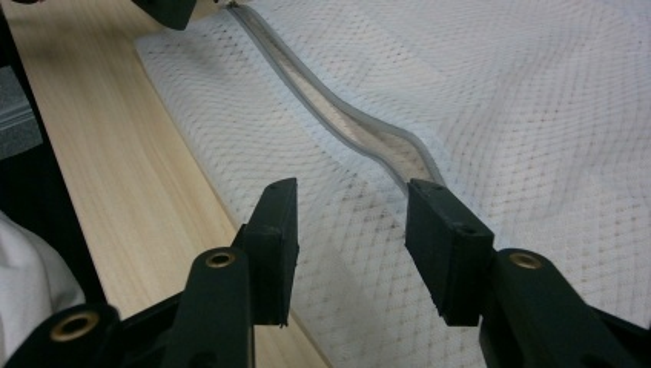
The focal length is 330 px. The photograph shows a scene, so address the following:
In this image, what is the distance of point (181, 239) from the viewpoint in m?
0.16

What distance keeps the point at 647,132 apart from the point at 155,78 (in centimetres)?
30.4

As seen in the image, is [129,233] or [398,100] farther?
[398,100]

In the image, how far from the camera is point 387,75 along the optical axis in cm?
22.5

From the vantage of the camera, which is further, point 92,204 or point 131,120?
point 131,120

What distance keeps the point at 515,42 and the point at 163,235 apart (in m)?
0.27

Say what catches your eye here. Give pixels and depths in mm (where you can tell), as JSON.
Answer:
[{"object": "mesh", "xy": [498, 98]}, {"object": "zipper", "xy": [338, 115], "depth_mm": 206}]

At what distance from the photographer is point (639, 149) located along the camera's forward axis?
0.601 ft

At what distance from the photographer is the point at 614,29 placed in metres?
0.24

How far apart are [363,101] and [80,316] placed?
0.18 meters

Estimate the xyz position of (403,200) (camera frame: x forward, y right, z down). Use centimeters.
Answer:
(15.8, 3.7, 0.8)

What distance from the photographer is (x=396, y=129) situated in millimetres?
176

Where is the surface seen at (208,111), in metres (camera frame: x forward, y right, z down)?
(0.206, -0.072, -0.045)

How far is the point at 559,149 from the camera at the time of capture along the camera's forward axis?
0.18m

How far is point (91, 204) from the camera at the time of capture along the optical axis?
17.7 cm

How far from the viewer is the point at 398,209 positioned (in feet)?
0.52

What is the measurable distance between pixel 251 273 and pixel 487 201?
136 mm

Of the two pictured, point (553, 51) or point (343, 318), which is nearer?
point (343, 318)
